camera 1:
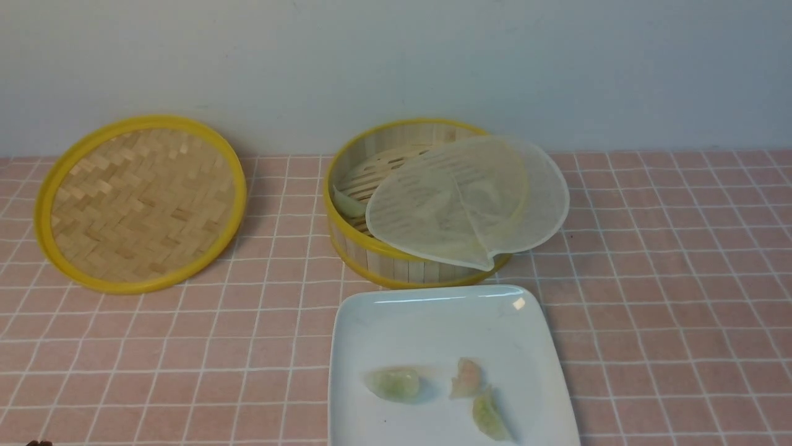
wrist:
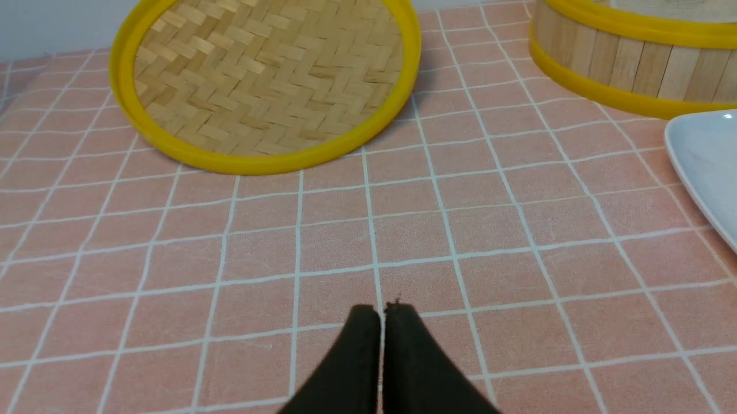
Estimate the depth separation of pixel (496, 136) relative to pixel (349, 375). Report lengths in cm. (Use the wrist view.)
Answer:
31.5 cm farther.
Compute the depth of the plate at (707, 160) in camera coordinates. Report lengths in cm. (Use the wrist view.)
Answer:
34.1 cm or so.
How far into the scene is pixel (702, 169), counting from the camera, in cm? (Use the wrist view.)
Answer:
About 33.6 cm.
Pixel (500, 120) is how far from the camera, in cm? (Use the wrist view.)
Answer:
I'd estimate 41.3 cm.
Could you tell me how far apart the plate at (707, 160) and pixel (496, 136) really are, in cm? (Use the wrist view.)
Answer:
They're about 13.9 cm apart.
